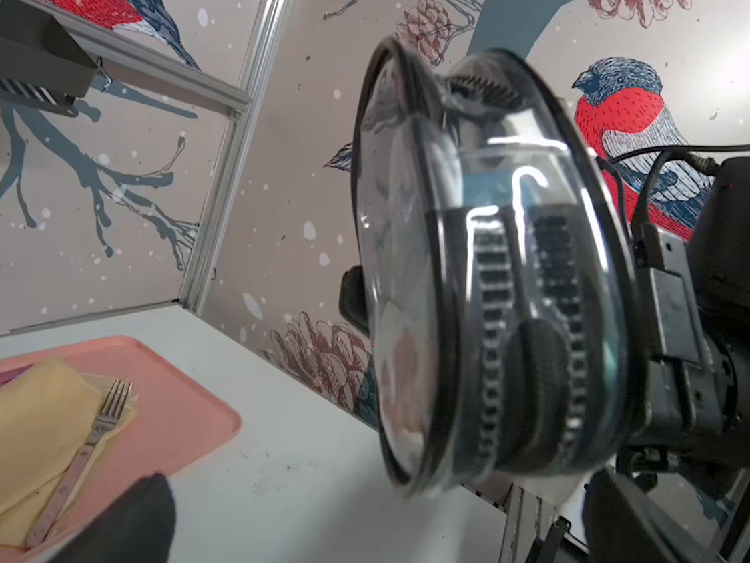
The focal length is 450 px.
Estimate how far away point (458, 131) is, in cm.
8.9
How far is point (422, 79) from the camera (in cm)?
9.2
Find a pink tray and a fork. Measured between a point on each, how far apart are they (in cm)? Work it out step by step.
Pink tray: pixel (182, 425), depth: about 59.4 cm
Fork: pixel (115, 403), depth: about 56.3 cm
Gap in the image plane: about 8.0 cm
Depth gap = 59.4 - 56.3 = 3.1 cm
Total distance = sqrt(gap in the image plane^2 + depth gap^2) = sqrt(8.0^2 + 3.1^2) = 8.6 cm
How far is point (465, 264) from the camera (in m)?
0.08
